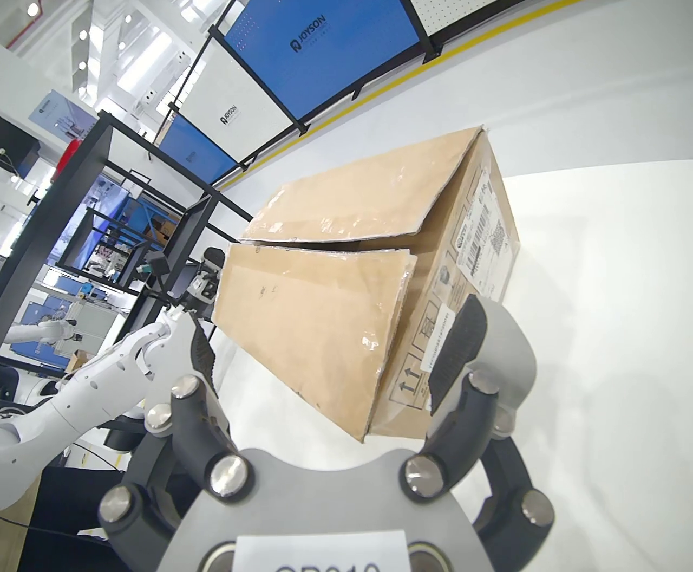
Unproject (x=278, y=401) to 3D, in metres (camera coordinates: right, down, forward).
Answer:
(-0.094, 0.187, 0.458)

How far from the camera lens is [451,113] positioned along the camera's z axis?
1397mm

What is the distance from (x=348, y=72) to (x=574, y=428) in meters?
2.721

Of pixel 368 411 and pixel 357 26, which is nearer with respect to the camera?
pixel 368 411

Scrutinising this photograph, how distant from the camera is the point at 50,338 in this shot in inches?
42.55

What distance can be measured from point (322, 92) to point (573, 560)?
9.788 feet

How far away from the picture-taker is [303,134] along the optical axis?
8.907 ft

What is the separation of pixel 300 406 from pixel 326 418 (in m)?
0.059

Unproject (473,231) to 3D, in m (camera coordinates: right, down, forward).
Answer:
(0.112, -0.048, 0.204)

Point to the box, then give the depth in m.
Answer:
(347,227), 0.223 m

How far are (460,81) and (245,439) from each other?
2039mm

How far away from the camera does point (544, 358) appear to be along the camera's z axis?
0.245 meters

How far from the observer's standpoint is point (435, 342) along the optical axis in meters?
0.194

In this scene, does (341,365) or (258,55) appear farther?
(258,55)

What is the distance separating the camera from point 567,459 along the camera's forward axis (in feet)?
0.680

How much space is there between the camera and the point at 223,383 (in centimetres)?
59.7

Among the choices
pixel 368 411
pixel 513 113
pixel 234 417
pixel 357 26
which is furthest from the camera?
pixel 357 26

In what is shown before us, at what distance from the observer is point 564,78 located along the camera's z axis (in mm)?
1010
